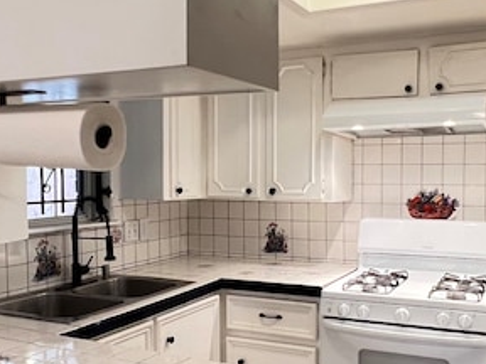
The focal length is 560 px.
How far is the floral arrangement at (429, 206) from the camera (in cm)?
300.2
